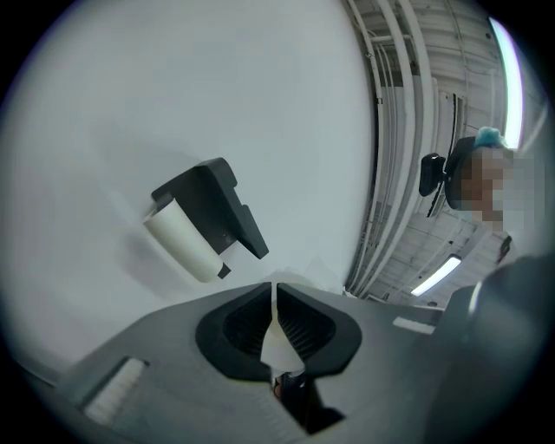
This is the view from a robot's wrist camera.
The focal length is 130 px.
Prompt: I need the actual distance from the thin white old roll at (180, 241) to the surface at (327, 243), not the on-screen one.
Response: The Euclidean distance from the thin white old roll at (180, 241) to the surface at (327, 243) measures 78.0 cm.

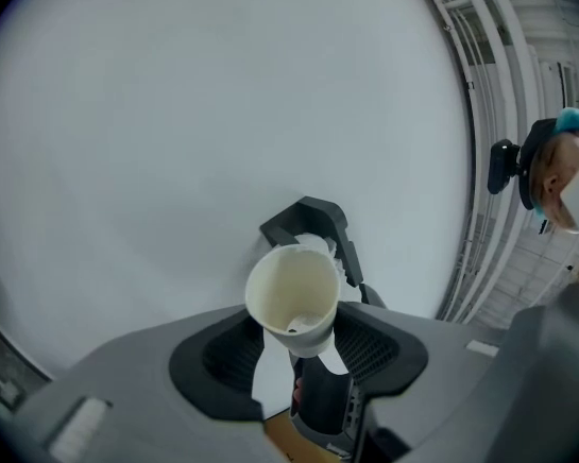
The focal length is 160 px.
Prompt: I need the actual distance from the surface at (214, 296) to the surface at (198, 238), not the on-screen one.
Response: The Euclidean distance from the surface at (214, 296) to the surface at (198, 238) measures 11.6 cm.

